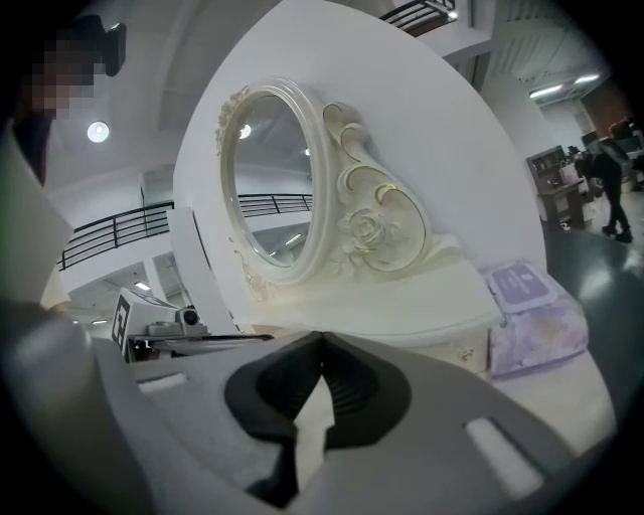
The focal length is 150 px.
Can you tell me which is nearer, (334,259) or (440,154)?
(440,154)

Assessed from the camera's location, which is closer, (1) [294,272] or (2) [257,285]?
(1) [294,272]

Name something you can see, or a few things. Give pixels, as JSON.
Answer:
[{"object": "tissue pack", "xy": [533, 301]}, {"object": "mirror", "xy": [267, 181]}]

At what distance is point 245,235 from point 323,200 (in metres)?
0.418

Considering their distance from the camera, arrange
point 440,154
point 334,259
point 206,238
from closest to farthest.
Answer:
point 440,154 → point 334,259 → point 206,238

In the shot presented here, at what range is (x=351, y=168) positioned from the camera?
0.729 ft

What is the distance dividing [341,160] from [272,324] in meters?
0.363

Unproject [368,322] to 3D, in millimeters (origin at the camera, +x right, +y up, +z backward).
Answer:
(52, -76, -164)

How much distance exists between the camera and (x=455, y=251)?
0.571ft

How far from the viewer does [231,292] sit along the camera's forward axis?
0.894 m

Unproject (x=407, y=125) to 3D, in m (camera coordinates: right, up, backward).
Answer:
(0.133, 0.210, -0.177)

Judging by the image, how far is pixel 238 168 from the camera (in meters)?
0.511

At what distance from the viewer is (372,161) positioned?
8.32 inches

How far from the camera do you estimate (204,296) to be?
105.5 centimetres

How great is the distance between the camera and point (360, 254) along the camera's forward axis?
0.268 meters

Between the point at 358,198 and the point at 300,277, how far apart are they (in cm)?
22.8

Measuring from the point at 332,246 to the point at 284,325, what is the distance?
18.3 centimetres

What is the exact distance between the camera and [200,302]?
40.22 inches
